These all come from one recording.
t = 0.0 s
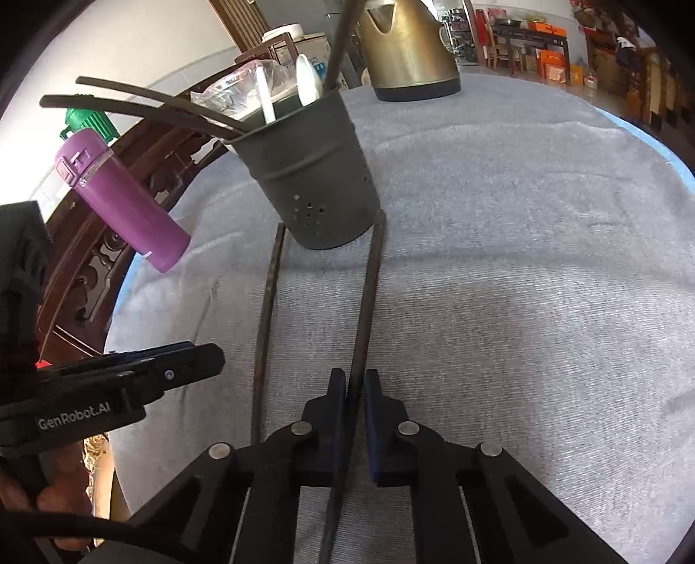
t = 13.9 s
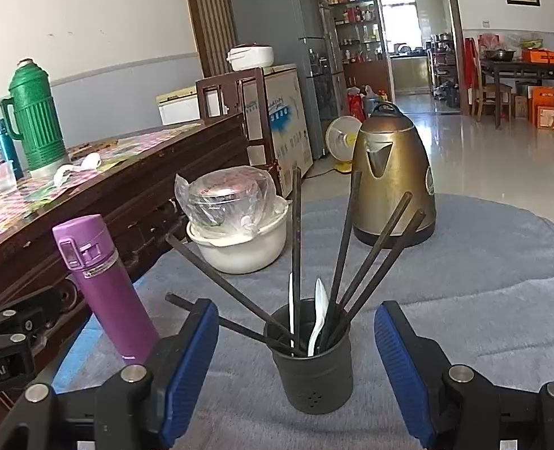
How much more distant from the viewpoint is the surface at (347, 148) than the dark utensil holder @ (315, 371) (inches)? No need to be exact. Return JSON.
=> {"estimate_in": 91}
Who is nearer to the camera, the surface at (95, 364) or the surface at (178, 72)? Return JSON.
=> {"estimate": "surface at (95, 364)"}
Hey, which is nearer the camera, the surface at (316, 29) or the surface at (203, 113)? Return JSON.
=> {"estimate": "surface at (203, 113)"}
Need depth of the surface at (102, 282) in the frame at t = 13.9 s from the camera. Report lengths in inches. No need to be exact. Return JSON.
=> {"estimate_in": 14}
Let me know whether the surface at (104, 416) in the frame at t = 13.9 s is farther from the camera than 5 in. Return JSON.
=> {"estimate": false}
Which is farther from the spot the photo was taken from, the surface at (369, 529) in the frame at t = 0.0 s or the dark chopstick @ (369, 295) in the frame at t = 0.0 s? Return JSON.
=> {"estimate": "dark chopstick @ (369, 295) in the frame at t = 0.0 s"}
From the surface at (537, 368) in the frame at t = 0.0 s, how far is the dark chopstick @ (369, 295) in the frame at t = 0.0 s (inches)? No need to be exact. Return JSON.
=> {"estimate_in": 4}
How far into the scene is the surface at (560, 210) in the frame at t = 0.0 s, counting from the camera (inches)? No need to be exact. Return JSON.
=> {"estimate_in": 6}
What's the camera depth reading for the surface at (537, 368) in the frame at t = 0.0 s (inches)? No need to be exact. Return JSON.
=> {"estimate_in": 4}
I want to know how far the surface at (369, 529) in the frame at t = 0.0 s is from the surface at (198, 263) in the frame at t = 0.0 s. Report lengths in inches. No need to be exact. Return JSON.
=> {"estimate_in": 11}
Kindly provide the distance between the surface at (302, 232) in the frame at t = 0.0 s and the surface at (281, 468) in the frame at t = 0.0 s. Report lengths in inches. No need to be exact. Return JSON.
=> {"estimate_in": 6}
